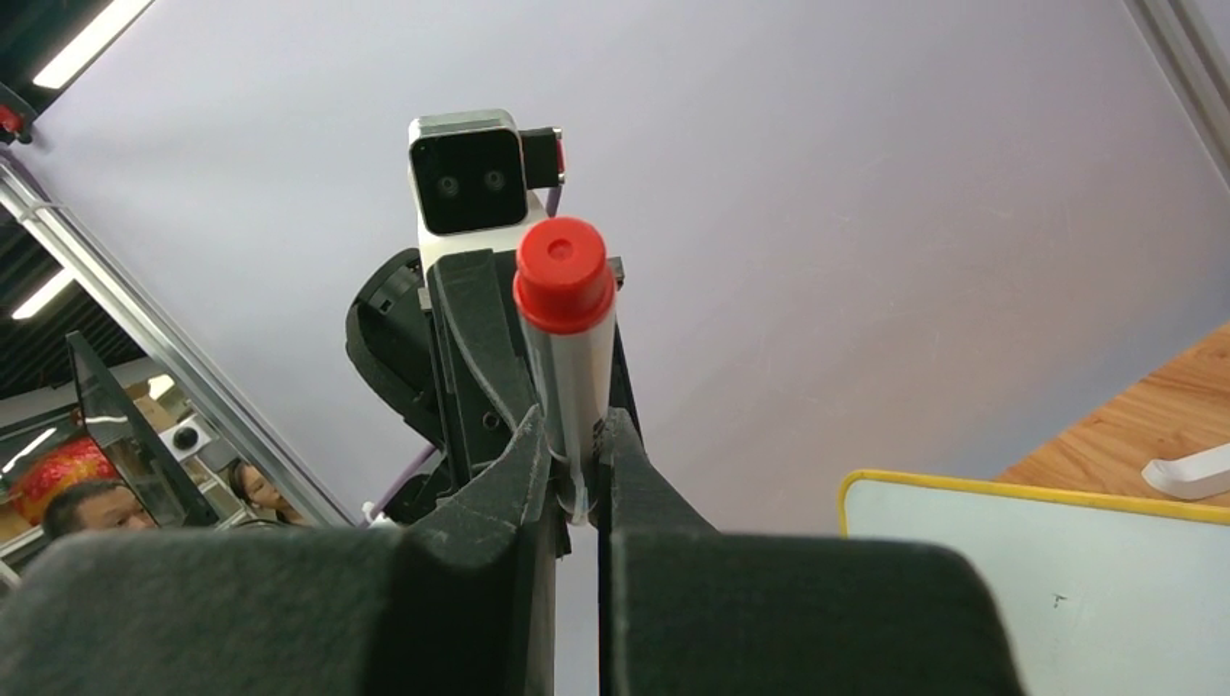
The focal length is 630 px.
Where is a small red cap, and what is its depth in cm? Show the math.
Position in the image: (566, 279)
Endpoints: (564, 218), (564, 334)
Span in pixels = 334 - 218 = 116 px
Actual span ≈ 1.3 cm
Distance = focal length · actual span / span in pixels = 630 · 1.3 / 116 = 7.1 cm
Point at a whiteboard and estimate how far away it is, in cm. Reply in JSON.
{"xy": [1108, 579], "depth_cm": 25.3}
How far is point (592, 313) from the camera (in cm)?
7.2
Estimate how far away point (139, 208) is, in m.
0.678
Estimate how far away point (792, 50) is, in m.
0.637
